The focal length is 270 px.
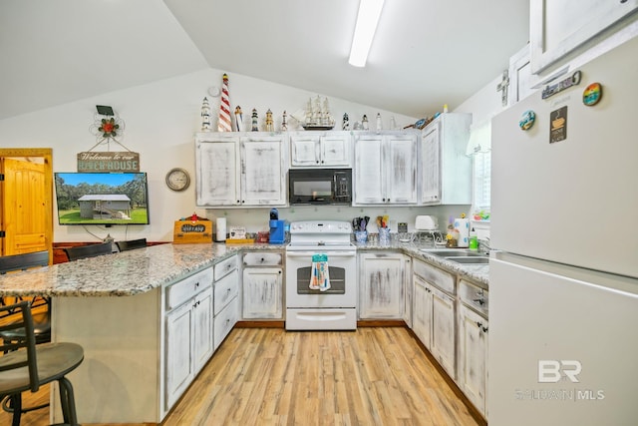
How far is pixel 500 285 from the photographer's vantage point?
3.63 ft

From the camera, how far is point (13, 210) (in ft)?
13.3

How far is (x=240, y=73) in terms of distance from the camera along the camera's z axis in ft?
11.7

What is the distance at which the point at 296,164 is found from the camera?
324 cm

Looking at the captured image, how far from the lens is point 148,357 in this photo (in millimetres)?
1560

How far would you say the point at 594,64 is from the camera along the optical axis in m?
0.71

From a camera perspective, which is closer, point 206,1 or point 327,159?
point 206,1

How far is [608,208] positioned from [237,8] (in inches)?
111

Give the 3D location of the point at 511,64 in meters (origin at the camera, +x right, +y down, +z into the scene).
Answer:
(1.10, -0.85, 1.51)

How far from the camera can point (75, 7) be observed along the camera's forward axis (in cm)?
232

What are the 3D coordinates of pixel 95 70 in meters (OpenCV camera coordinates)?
(-2.63, -1.68, 3.13)

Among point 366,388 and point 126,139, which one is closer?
point 366,388

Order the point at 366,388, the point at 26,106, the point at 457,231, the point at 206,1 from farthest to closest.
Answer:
the point at 26,106, the point at 457,231, the point at 206,1, the point at 366,388

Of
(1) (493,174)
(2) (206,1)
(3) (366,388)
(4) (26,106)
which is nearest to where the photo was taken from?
(1) (493,174)

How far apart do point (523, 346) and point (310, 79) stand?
324 centimetres

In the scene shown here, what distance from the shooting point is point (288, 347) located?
8.40ft

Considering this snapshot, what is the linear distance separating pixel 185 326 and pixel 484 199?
2.79m

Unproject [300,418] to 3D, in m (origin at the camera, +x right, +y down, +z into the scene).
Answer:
(-0.12, 1.29, 1.67)

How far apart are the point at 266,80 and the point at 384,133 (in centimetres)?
175

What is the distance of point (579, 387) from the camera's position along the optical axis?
2.45 ft

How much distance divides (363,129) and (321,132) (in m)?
0.58

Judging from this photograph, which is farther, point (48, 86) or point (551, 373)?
point (48, 86)

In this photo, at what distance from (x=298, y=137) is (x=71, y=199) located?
3.14 meters
